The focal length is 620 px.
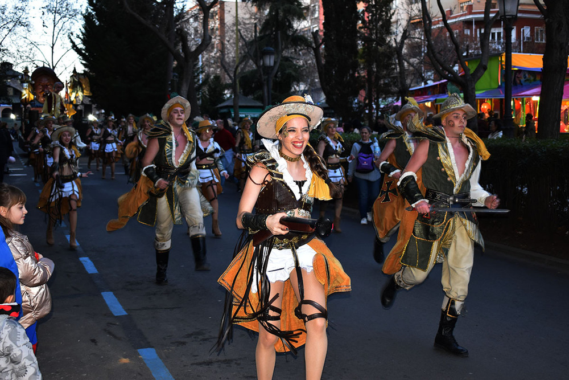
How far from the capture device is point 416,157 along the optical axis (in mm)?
5223

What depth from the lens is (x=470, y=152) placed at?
5191 millimetres

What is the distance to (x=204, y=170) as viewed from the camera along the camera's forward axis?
1067 cm

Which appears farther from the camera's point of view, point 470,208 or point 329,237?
point 329,237

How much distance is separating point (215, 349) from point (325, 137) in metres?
6.16

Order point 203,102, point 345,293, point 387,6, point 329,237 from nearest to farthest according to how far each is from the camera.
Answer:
point 345,293 < point 329,237 < point 387,6 < point 203,102

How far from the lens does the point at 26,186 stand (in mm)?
19578

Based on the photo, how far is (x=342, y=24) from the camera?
31.0 metres

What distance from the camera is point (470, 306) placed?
21.1ft

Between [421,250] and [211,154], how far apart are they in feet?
11.7

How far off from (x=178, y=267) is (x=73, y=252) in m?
2.06

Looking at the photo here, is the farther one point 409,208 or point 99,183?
point 99,183

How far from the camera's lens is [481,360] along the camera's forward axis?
4914mm

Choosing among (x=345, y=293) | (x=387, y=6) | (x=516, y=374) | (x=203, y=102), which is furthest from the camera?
(x=203, y=102)

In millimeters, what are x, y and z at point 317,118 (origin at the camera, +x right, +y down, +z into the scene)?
(220, -482, 4168)

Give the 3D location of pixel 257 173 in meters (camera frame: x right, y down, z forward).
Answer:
(-0.17, -0.10, 3.93)

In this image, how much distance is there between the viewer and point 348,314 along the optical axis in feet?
20.2

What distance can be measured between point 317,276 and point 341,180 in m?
7.03

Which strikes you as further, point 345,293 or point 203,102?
point 203,102

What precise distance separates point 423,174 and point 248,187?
1.87 m

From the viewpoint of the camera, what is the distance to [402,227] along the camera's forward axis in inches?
227

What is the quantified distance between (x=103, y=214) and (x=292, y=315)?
32.2 ft

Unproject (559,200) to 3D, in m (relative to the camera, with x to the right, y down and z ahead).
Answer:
(4.02, 0.16, 9.08)
